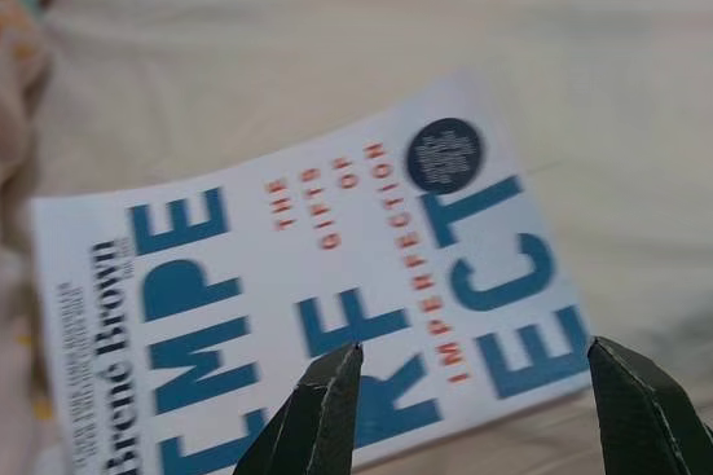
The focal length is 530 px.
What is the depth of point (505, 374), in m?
0.188
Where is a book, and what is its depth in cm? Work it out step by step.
Pixel: (391, 233)
Edge pixels: (52, 384), (540, 214)
Span in the image = √((540 - 52)² + (384 - 214)²) = 517 px
Real span ≈ 19.2 cm
Distance = focal length · real span / span in the image = 530 · 19.2 / 517 = 19.7 cm
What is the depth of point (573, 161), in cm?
25.1
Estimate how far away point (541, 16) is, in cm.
31.5
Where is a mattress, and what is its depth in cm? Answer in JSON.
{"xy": [658, 101], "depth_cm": 26.7}
